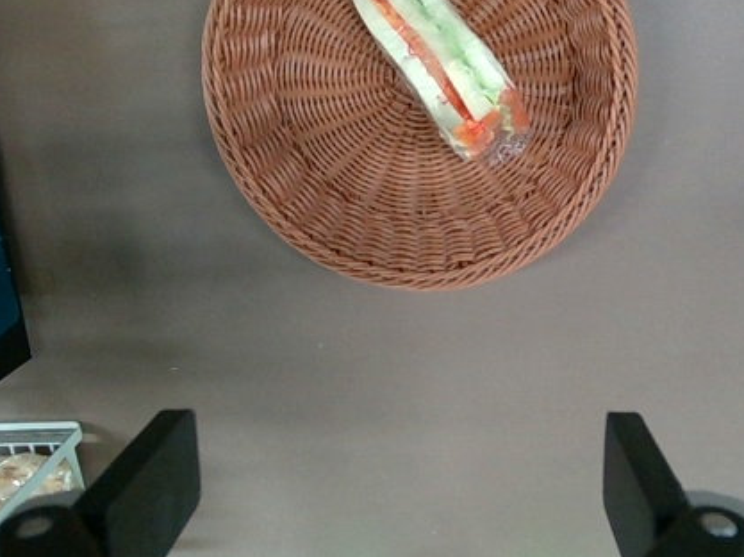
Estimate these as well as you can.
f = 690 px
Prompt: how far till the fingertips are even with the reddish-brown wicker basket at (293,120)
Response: The forward offset of the reddish-brown wicker basket at (293,120) from the gripper's fingertips along the approach axis is 37.1 centimetres.

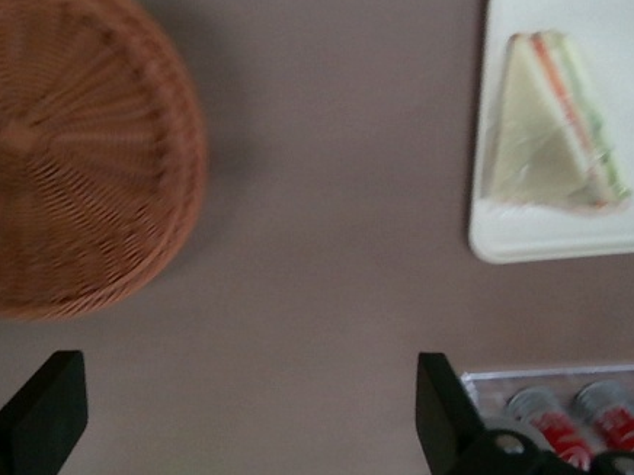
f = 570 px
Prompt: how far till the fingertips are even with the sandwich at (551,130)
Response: The forward offset of the sandwich at (551,130) from the gripper's fingertips along the approach axis is 33.2 centimetres.

